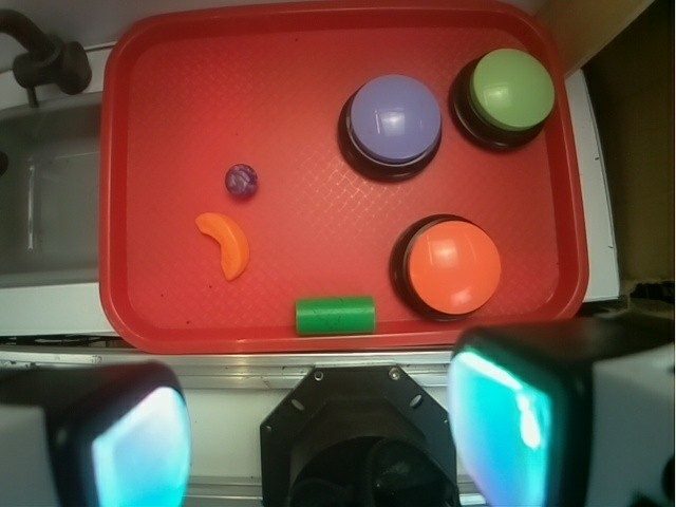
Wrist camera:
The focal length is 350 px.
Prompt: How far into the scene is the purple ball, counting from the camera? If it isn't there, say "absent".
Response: around 276 millimetres

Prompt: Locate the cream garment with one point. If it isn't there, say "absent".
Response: absent

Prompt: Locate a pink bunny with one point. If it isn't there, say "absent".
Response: absent

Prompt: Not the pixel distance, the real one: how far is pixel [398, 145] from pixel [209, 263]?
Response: around 176 millimetres

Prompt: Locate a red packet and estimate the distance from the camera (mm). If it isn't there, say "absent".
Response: absent

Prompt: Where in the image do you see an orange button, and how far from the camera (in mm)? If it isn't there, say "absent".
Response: [454, 266], 252 millimetres

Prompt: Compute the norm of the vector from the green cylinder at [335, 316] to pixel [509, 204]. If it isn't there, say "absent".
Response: around 175 millimetres

